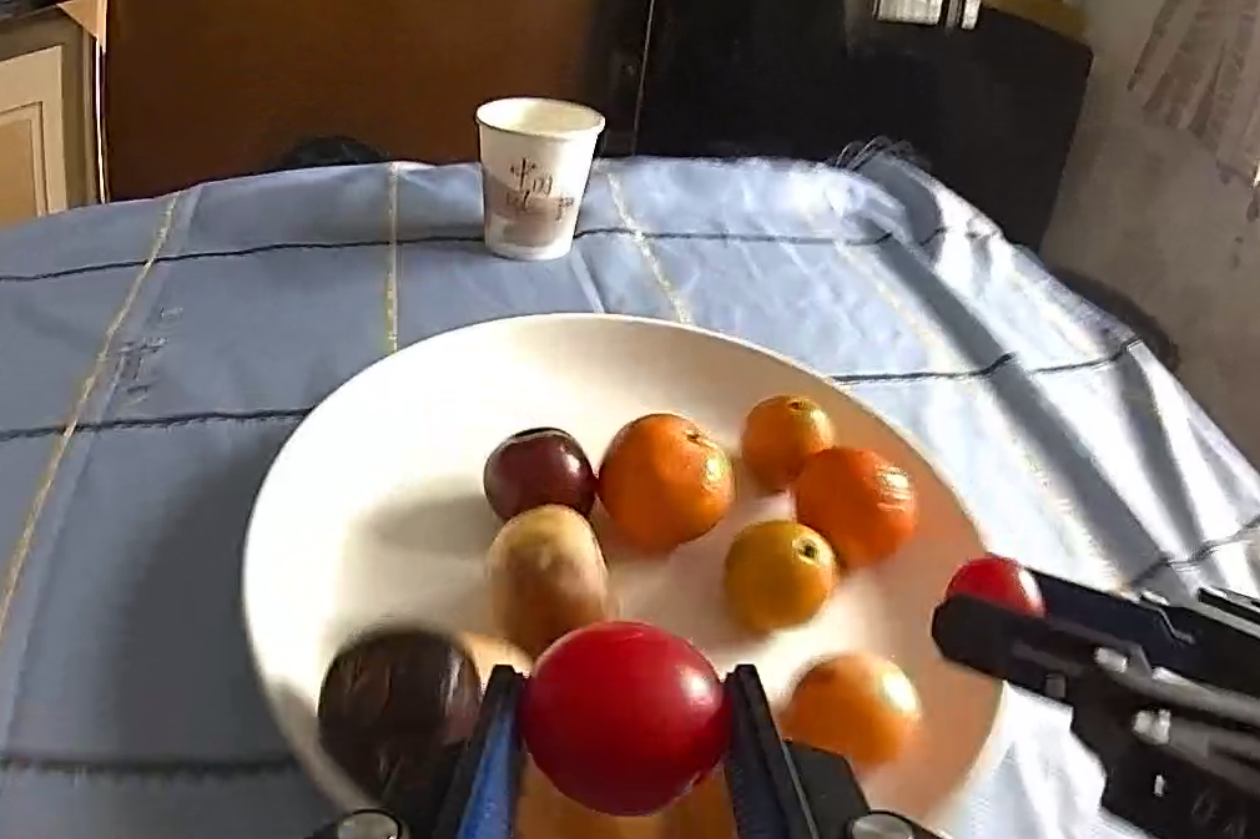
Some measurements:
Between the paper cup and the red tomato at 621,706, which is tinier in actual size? red tomato
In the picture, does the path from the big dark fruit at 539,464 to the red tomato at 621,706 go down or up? down
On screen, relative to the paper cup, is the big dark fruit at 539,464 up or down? down
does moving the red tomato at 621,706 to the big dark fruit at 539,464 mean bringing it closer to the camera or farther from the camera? farther
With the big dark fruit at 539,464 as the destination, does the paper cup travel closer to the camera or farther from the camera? closer
